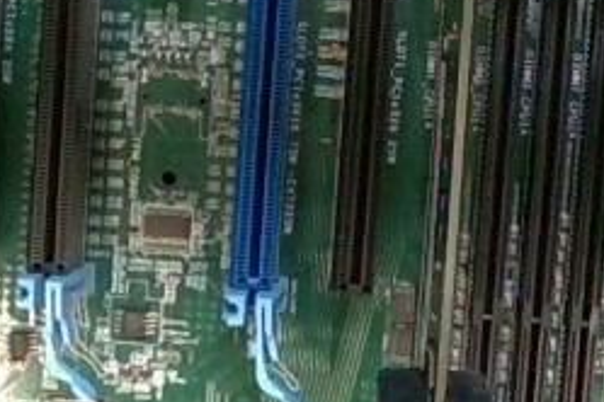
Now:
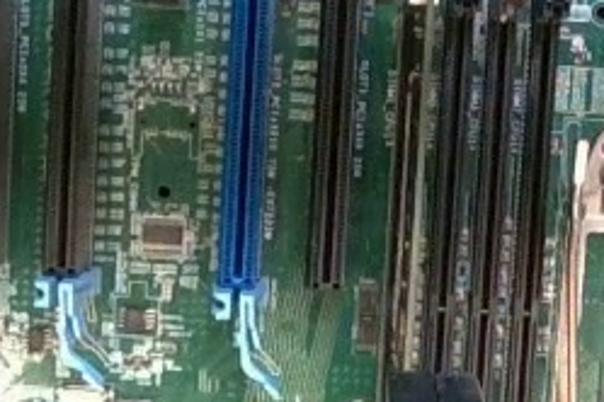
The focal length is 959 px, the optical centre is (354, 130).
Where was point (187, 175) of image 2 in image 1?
[196, 159]
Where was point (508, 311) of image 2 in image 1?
[562, 320]
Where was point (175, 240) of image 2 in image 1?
[181, 234]
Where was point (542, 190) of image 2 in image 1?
out of view
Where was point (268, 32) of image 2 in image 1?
out of view
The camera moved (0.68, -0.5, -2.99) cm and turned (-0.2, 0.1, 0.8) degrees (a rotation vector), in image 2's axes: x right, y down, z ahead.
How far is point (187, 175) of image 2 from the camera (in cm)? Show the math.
Match in image 1: (196, 159)
Lens distortion: small
With the camera's turn undone = (196, 159) rotated by (0.2, -0.1, -0.8) degrees = (195, 158)
Shift in y = 158 - 175 = -17 px
Pixels from centre = 158 - 130 = 28 px
Depth = (focal length × move down - pixels from centre × move ahead) / shift = (959 × (-0.5) - 28 × (-2.99)) / (-17) = (-479.5 - (-83.72)) / (-17) = -395.78 / (-17) = 23.3 cm
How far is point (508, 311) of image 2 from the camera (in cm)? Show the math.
Match in image 1: (562, 320)
Lens distortion: small
With the camera's turn undone = (562, 320) rotated by (0.2, -0.1, -0.8) degrees = (563, 314)
Shift in x = 563 - 508 = 55 px
Pixels from centre = 563 - 354 = 209 px
Depth = (focal length × move right - pixels from centre × move ahead) / shift = (959 × 0.68 - 209 × (-2.99)) / 55 = (652.12 - (-624.91)) / 55 = 1277.03 / 55 = 23.2 cm
